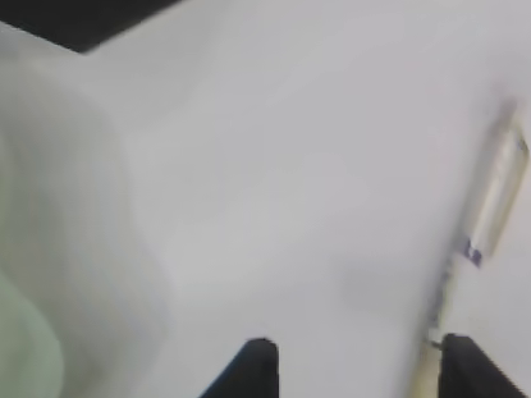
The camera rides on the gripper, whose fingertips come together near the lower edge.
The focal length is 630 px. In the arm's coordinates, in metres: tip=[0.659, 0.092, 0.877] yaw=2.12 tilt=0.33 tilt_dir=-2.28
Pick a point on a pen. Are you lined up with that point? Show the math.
Pen: pixel (503, 168)
Going straight down, the gripper lands at: (385, 288)
Gap right in the picture ≈ 0.041 m
Gap up in the picture ≈ 0.044 m
Picture right, in the arm's axes = (cos(yaw), sin(yaw)) = (cos(2.12), sin(2.12)) = (-0.522, 0.853)
Picture up, in the arm's axes = (-sin(yaw), cos(yaw)) = (-0.853, -0.522)
Move = gap right × picture right + gap up × picture up = 0.041 × (-0.522, 0.853) + 0.044 × (-0.853, -0.522) = (-0.059, 0.012) m
New position = tip + move = (0.659, 0.092) + (-0.059, 0.012) = (0.600, 0.104) m
Length of the move = √((-0.059)² + 0.012²) = 0.060 m
Lined up (within 0.02 m)? 0.060 ≥ 0.02, so no
